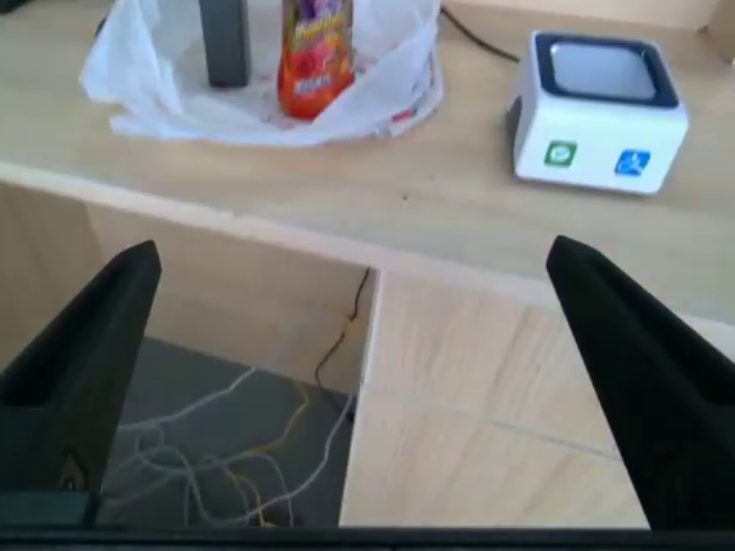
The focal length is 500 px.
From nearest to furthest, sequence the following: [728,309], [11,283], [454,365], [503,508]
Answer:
[728,309] → [454,365] → [503,508] → [11,283]

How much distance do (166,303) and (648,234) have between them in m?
1.168

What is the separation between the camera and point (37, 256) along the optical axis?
1.009m

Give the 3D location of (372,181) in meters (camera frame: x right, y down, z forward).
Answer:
(0.004, -0.066, 0.358)

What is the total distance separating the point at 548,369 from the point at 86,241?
3.690 feet

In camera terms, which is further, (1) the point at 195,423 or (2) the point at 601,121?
(1) the point at 195,423

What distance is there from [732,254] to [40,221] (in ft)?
3.706

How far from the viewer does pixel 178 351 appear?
1376 millimetres

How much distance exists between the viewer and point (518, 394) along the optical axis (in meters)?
0.382

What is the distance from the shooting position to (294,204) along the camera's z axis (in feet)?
1.103

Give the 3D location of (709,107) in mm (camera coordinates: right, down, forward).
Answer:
(300, -148, 473)

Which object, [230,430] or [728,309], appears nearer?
[728,309]

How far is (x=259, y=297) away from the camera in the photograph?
45.70 inches

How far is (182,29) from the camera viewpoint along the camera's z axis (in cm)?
42.2

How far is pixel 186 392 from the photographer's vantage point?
1.294m

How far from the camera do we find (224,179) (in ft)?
1.142

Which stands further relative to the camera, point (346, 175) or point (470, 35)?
point (470, 35)

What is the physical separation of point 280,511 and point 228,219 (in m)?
0.973

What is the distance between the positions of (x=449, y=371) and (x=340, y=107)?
0.206 m

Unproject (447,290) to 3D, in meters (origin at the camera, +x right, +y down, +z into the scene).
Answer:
(0.051, 0.009, 0.328)

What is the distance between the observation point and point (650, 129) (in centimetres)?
34.5

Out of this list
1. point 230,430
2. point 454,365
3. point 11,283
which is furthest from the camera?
point 230,430

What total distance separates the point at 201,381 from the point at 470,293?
1.147 m
